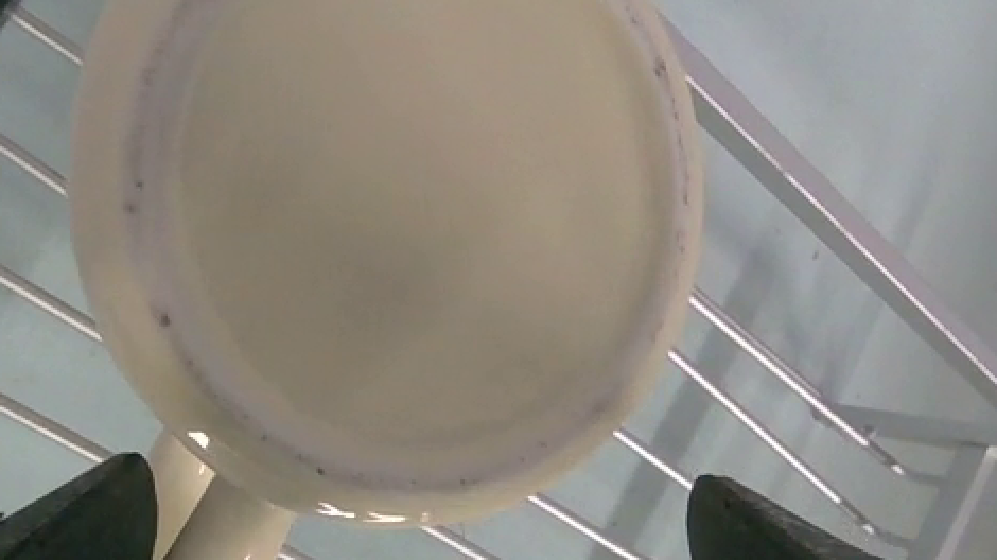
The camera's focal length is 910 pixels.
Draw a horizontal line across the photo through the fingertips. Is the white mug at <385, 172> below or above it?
above
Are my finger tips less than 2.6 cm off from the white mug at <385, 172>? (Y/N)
N
